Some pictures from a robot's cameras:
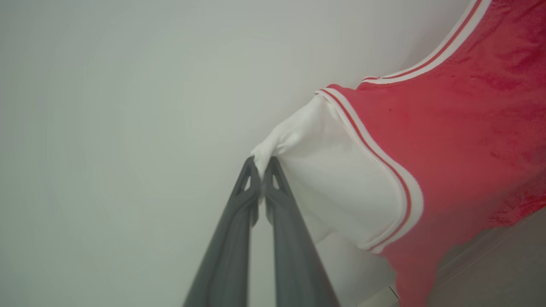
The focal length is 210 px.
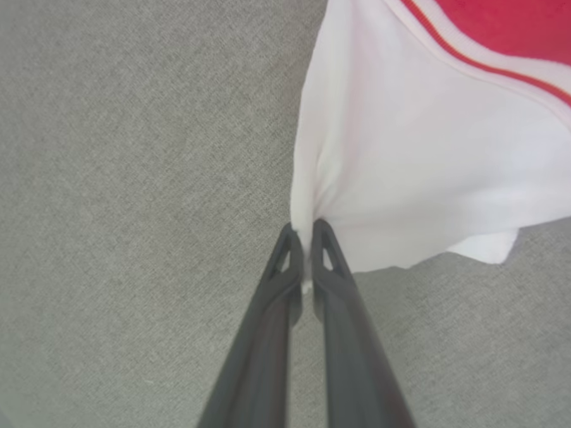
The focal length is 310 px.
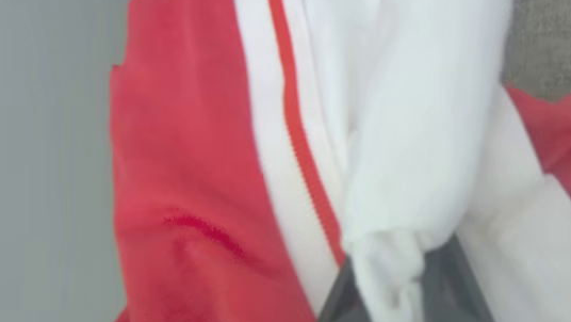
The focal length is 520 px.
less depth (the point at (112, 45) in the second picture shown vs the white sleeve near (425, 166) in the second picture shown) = the white sleeve near (425, 166) in the second picture shown
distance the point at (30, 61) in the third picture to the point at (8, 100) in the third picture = 3cm
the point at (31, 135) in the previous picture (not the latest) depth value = 21cm
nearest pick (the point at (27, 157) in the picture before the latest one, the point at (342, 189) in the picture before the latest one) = the point at (342, 189) in the picture before the latest one
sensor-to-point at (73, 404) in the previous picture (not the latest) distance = 24cm
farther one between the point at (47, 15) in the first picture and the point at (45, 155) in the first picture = the point at (45, 155) in the first picture
